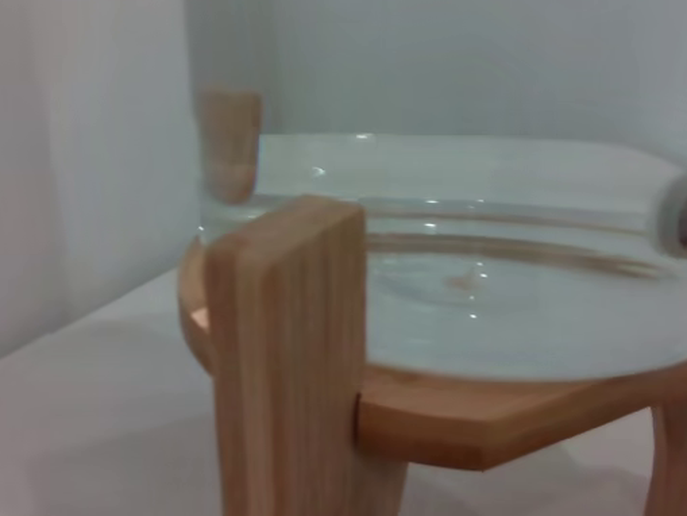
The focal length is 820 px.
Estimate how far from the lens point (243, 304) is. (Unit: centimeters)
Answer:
The camera is 13.8 centimeters from point (243, 304).
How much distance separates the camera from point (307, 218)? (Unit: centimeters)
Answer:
15.2 centimeters or so.
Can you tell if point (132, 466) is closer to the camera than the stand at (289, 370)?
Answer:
No
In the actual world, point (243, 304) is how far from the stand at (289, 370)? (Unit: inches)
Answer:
I'd say 0.7 inches.
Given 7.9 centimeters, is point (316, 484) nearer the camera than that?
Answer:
No
